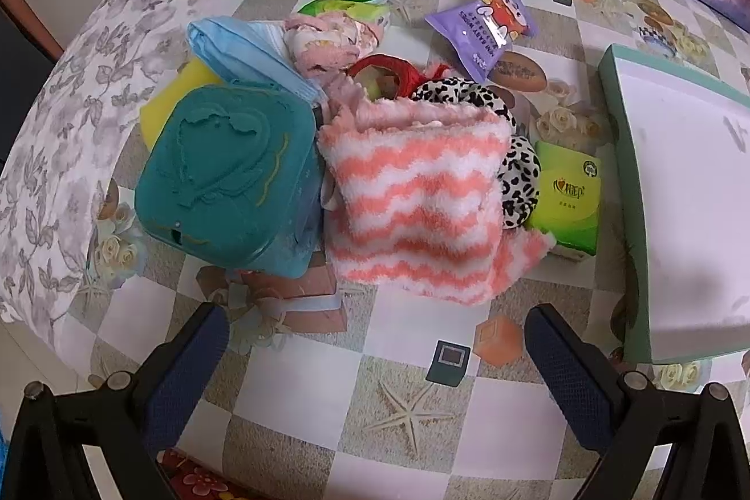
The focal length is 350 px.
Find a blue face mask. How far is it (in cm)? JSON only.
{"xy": [239, 48], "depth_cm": 17.1}
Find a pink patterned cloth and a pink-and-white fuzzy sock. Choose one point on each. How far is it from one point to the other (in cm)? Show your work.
Pink patterned cloth: pixel (325, 40), depth ~ 18.4 cm
Pink-and-white fuzzy sock: pixel (422, 202), depth ~ 14.8 cm
Gap in the image plane ~ 10.5 cm
Depth gap = 18.4 - 14.8 = 3.6 cm
Distance = sqrt(gap in the image plane**2 + depth gap**2) = sqrt(10.5**2 + 3.6**2) = 11.1 cm
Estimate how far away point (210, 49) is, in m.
0.167
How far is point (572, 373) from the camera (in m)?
0.071
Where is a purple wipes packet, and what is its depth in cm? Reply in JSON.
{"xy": [482, 28], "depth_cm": 21.9}
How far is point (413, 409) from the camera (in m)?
0.172
